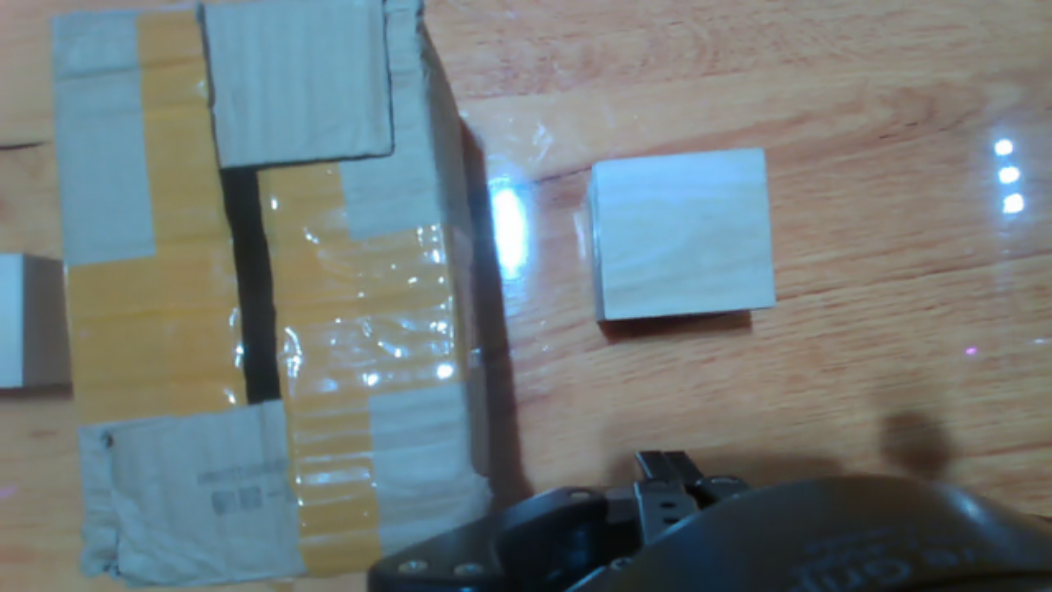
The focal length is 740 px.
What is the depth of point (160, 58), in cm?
21.2
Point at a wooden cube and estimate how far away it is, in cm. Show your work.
Position in the image: (681, 212)
Endpoints: (593, 241), (770, 227)
Apparent span = sqrt((770 - 593)^2 + (241 - 227)^2) = 178 px
Real span ≈ 6.3 cm
Distance from the camera = focal length * real span / apparent span = 740 * 6.3 / 178 = 26.2 cm
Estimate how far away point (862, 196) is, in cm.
32.4
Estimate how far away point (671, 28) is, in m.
0.330
